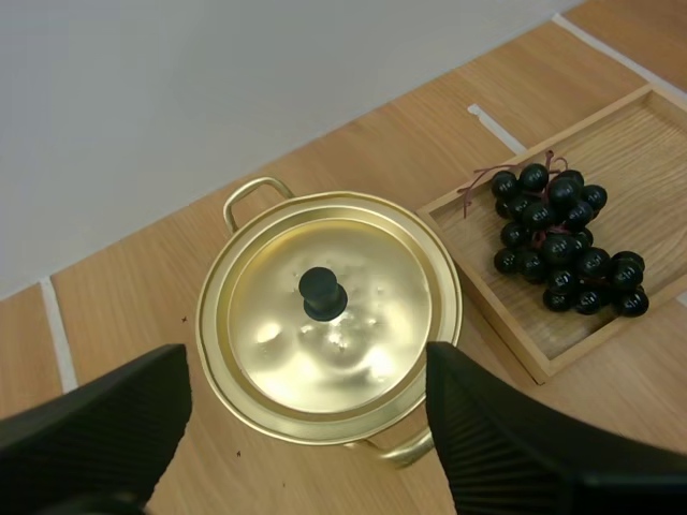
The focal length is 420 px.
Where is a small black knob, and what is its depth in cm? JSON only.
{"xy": [323, 293], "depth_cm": 23.8}
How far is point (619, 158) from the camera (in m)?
0.364
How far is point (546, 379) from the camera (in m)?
0.277
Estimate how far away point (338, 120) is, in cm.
43.1
